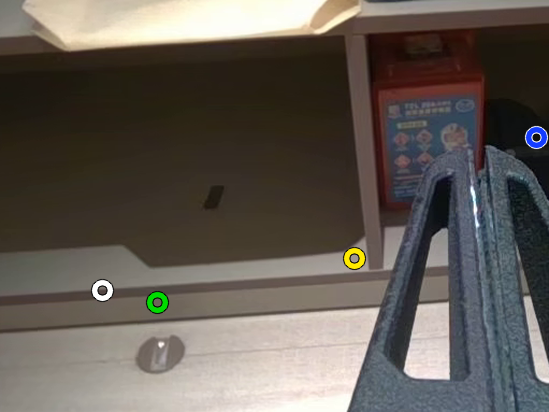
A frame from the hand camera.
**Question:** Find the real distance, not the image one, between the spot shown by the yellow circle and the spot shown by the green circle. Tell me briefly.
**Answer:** Straight line: 10.0in.

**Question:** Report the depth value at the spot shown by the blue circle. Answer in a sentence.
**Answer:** Its depth is about 37.1in.

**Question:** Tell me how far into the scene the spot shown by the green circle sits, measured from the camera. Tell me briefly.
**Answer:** About 36.7in from the camera.

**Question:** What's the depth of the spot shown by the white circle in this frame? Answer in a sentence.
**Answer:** That's 36.5in.

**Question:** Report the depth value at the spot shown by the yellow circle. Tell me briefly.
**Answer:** About 35.0in from the camera.

